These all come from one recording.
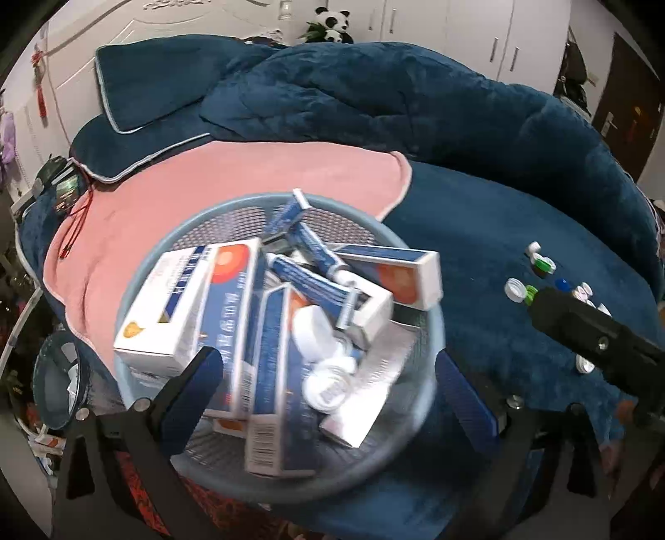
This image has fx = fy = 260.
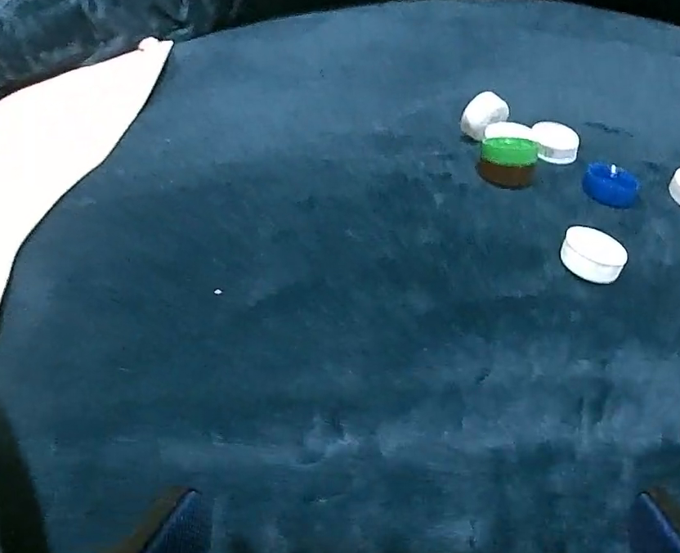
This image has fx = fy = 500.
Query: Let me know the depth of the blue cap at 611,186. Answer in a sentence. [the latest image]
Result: The depth of the blue cap at 611,186 is 22.4 cm.
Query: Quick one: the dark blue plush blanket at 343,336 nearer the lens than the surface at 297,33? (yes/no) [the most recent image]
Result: Yes
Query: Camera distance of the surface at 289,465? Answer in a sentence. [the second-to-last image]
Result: The z-distance from the camera to the surface at 289,465 is 10.0 cm.
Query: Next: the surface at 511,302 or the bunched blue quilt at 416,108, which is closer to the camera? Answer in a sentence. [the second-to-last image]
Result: For the surface at 511,302 versus the bunched blue quilt at 416,108, closer to the camera is the surface at 511,302.
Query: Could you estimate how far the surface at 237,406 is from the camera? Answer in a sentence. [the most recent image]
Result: From the lens, the surface at 237,406 is about 17.7 cm away.
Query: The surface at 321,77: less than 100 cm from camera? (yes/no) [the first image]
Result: Yes
